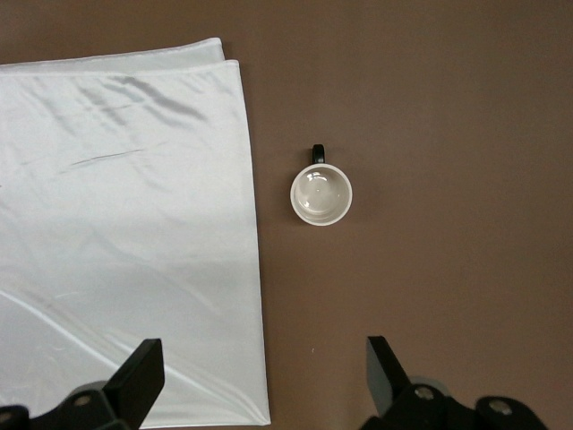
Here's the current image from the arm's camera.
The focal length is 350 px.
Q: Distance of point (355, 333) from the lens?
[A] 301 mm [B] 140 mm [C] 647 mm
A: C
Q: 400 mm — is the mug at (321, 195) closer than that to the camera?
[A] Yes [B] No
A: B
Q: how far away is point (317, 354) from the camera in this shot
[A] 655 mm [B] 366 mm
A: A
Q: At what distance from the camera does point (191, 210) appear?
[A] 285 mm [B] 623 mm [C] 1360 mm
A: B
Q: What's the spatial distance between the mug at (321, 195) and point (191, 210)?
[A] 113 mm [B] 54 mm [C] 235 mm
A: C
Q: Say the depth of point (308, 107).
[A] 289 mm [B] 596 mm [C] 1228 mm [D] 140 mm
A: B
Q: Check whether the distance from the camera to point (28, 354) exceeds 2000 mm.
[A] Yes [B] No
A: B
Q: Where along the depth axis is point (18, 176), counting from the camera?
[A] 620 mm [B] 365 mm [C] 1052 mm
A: A
